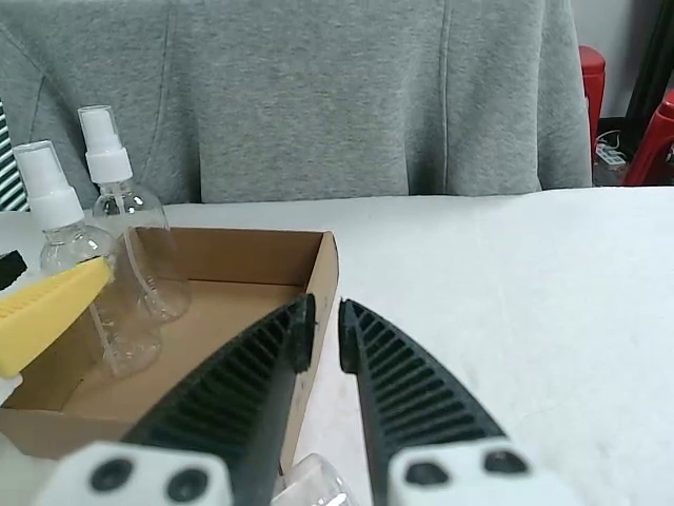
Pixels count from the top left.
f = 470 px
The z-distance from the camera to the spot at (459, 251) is 43.9 centimetres.
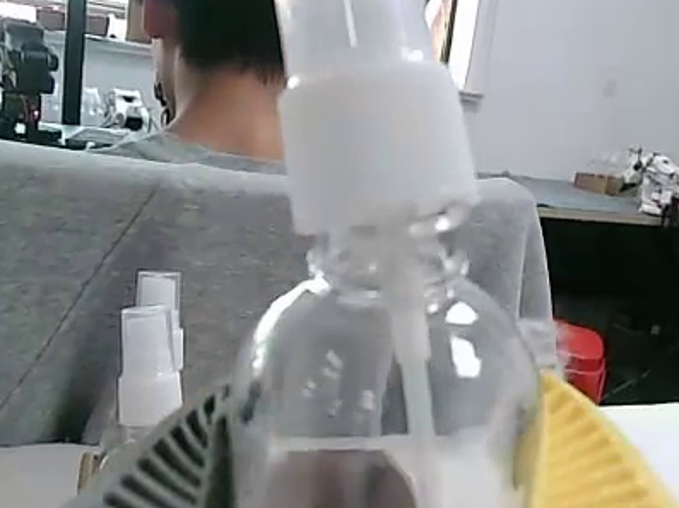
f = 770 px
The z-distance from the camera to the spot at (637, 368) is 201.3 centimetres.
